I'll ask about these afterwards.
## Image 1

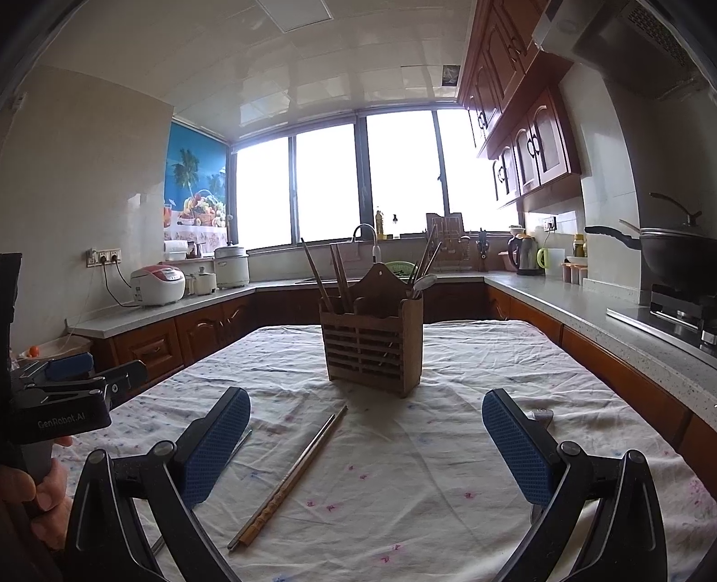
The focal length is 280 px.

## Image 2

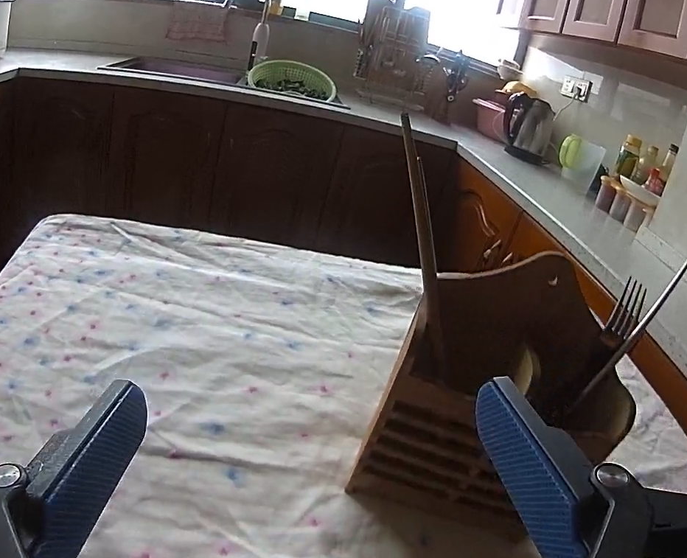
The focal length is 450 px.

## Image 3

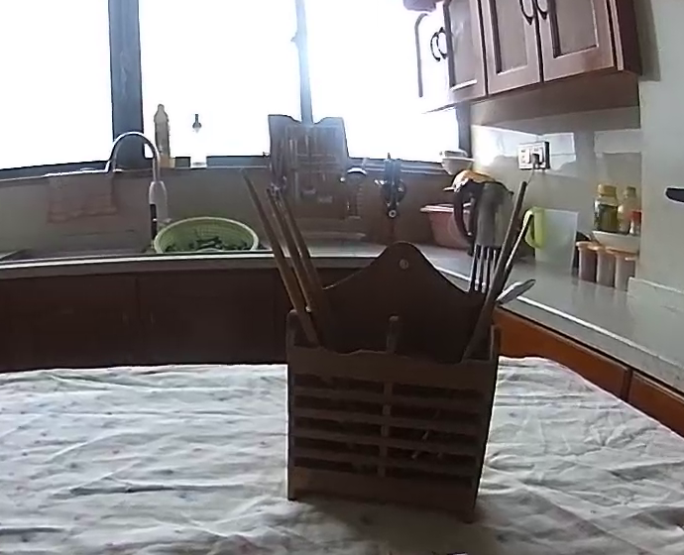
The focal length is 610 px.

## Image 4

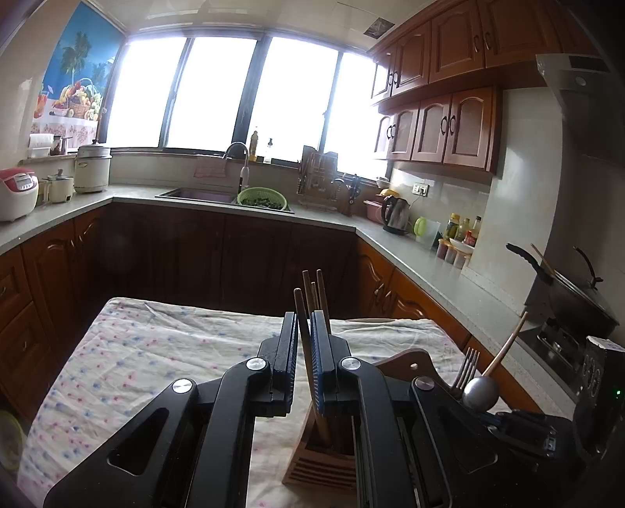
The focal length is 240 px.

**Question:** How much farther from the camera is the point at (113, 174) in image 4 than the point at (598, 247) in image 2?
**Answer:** 664 millimetres

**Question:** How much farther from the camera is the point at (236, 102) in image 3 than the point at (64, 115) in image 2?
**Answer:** 1115 millimetres

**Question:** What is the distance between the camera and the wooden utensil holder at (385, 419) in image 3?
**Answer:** ~415 millimetres

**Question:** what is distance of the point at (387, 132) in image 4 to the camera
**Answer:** ~1511 millimetres

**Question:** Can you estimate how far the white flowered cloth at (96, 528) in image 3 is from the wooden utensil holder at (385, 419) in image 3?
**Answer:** ~211 millimetres

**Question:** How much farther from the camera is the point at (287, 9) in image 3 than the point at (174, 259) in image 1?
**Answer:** 586 millimetres

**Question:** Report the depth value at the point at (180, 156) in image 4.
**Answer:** ~1531 millimetres

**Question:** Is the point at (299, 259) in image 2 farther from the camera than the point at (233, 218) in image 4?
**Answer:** no

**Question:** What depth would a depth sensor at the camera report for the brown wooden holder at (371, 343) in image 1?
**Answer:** ~392 millimetres

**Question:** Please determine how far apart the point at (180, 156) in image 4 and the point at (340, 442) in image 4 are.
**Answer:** ~1892 millimetres

